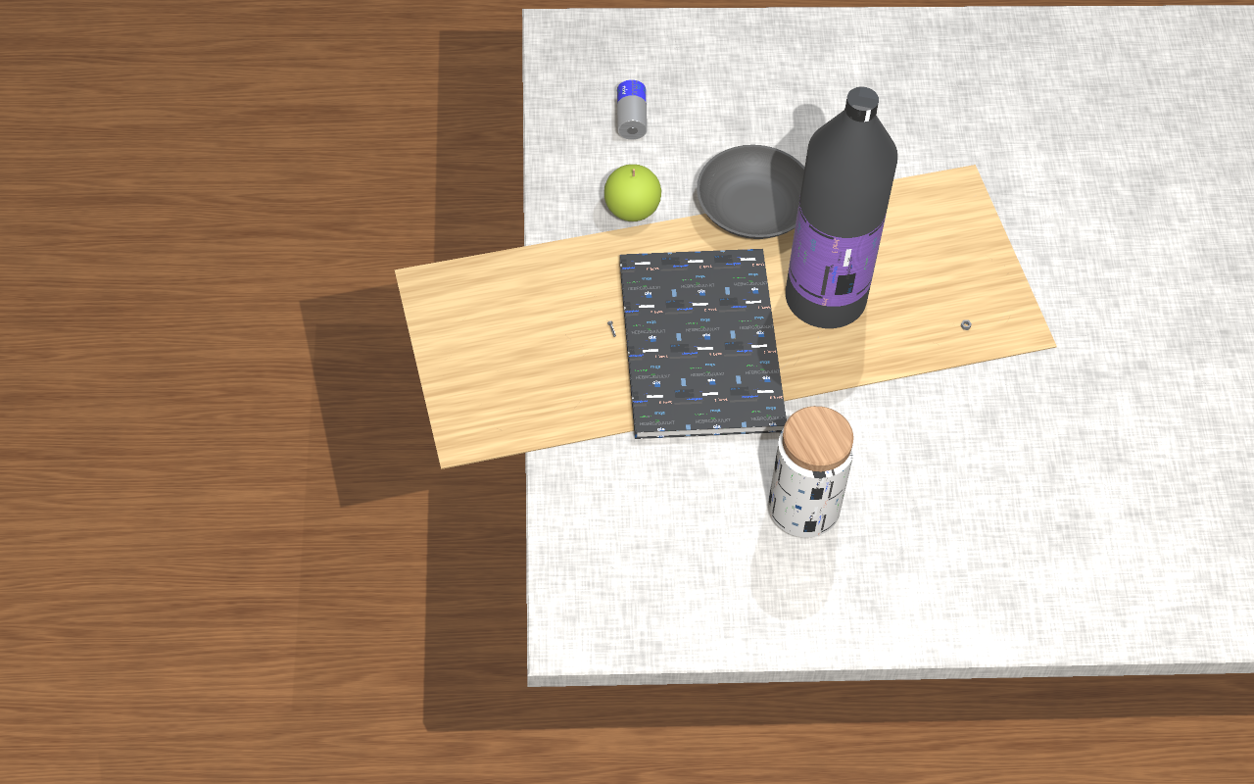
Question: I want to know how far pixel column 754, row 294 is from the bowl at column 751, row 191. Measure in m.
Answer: Roughly 0.15 m.

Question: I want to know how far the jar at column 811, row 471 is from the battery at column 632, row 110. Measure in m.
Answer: Roughly 0.56 m.

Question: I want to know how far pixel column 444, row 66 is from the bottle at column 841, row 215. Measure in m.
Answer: Roughly 1.58 m.

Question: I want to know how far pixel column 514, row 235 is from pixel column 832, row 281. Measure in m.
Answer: Roughly 1.22 m.

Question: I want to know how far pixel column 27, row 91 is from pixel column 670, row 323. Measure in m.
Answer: Roughly 1.68 m.

